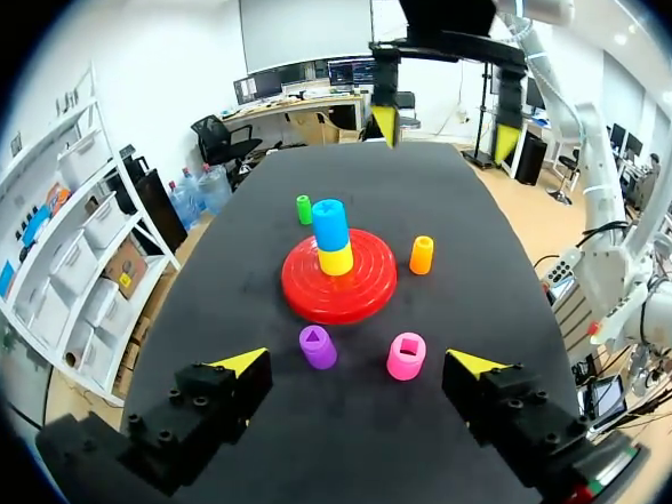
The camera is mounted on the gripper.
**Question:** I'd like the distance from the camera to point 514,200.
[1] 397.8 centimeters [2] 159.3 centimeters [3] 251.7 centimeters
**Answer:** 2

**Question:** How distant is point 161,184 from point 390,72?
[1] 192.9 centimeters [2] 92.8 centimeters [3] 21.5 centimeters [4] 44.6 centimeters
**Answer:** 1

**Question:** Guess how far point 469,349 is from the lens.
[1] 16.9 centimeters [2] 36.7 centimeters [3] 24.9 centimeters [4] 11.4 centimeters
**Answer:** 3

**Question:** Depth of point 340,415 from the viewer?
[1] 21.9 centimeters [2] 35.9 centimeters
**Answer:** 1

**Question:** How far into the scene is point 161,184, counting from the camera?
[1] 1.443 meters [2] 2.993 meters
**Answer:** 1

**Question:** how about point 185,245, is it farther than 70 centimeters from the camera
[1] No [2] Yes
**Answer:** 2

